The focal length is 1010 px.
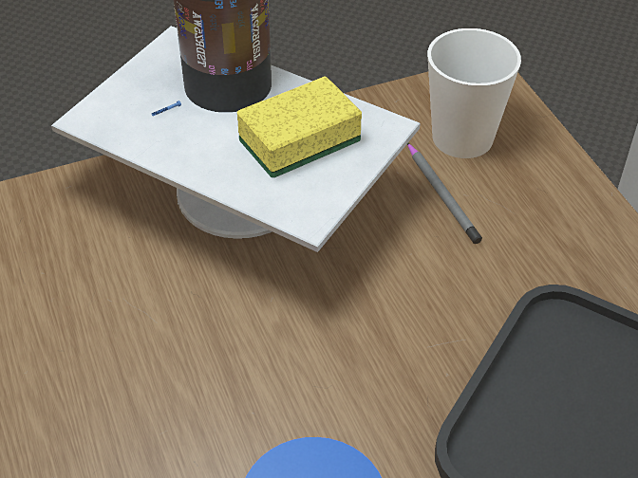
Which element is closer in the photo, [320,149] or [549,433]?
[549,433]

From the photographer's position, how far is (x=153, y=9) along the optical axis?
2357 millimetres

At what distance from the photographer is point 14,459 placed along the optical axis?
72.5 centimetres

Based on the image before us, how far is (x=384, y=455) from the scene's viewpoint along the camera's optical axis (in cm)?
72.7

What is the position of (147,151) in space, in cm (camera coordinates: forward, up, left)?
(82.4, 7.1, 13.9)

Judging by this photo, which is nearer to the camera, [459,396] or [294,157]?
[459,396]

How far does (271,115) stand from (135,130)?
0.12m

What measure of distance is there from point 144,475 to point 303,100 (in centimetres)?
31.7

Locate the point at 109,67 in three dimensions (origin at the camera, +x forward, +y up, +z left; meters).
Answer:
(2.209, 0.372, 0.455)

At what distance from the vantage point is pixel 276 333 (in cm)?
80.1

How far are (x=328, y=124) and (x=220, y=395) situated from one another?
0.23 meters

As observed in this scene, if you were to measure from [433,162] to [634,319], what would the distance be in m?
0.24

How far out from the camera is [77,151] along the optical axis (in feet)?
6.65

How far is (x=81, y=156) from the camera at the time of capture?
6.623 ft

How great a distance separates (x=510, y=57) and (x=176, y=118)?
0.987ft

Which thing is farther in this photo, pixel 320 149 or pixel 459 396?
pixel 320 149

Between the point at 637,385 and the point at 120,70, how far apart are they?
0.51 meters

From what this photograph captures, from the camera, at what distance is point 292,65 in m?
2.21

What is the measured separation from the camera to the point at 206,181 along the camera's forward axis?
2.625 ft

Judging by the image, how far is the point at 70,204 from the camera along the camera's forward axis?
35.33 inches

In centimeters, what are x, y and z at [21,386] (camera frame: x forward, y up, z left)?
(76.7, -11.1, 22.5)
